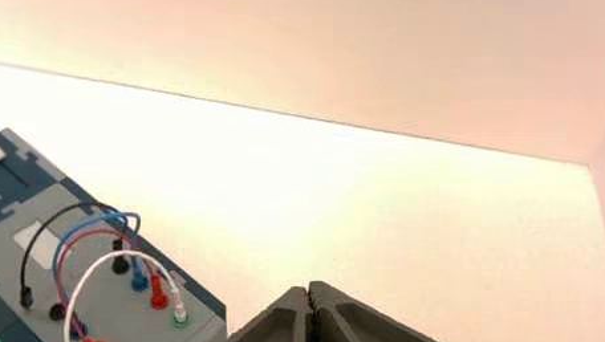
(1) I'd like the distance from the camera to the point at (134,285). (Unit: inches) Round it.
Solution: 16 inches
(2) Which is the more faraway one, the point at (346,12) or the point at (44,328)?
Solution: The point at (346,12)
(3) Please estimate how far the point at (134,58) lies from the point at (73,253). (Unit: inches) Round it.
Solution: 14 inches
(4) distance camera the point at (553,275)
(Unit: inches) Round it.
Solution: 22 inches
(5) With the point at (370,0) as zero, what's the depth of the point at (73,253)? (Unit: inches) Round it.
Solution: -7 inches
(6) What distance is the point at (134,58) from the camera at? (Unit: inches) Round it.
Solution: 28 inches
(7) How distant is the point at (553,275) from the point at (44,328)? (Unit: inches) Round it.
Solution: 19 inches
